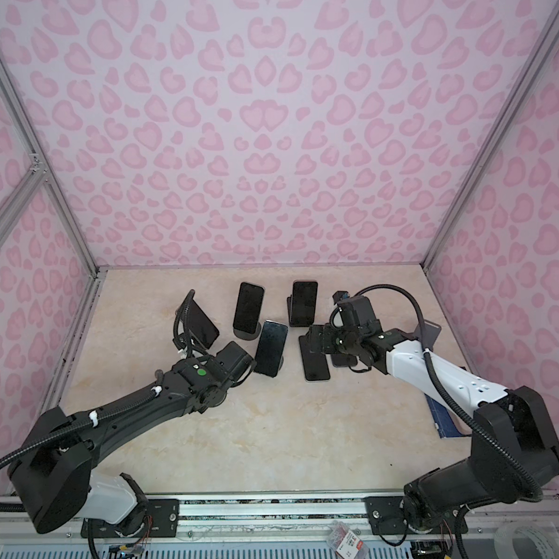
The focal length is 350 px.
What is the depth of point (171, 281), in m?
1.197
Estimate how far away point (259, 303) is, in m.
0.963
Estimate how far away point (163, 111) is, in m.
0.874
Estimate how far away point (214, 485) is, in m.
0.796
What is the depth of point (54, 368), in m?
1.024
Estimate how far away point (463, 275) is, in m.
1.091
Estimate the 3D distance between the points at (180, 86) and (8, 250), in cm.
56.6
